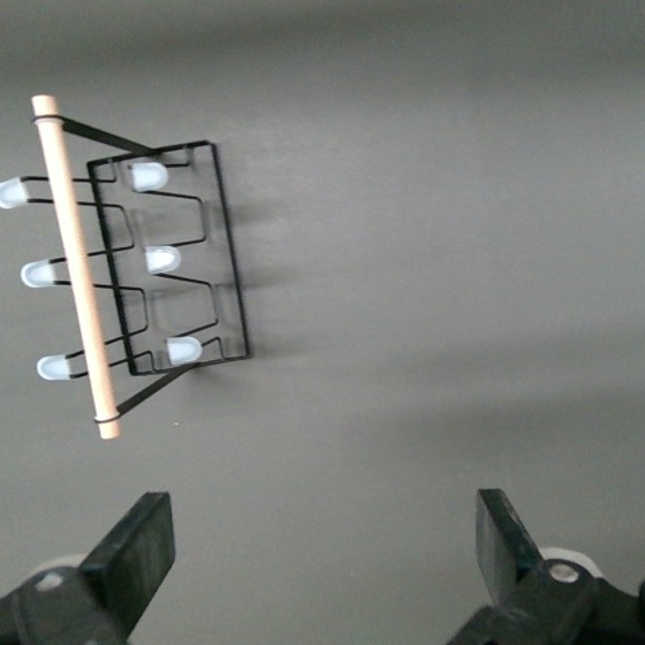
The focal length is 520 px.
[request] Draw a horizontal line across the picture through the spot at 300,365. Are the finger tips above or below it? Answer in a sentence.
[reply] The finger tips appear below the spot at 300,365 in the picture.
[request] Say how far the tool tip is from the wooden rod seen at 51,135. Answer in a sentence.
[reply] The Euclidean distance from the gripper fingertips to the wooden rod seen at 51,135 is 33.0 cm.
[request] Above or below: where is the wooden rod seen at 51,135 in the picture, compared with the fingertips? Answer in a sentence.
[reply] The wooden rod seen at 51,135 appears above the fingertips in the picture.
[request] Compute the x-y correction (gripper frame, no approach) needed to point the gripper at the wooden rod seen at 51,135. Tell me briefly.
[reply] You'd move 19.7 cm left and 17.5 cm up.
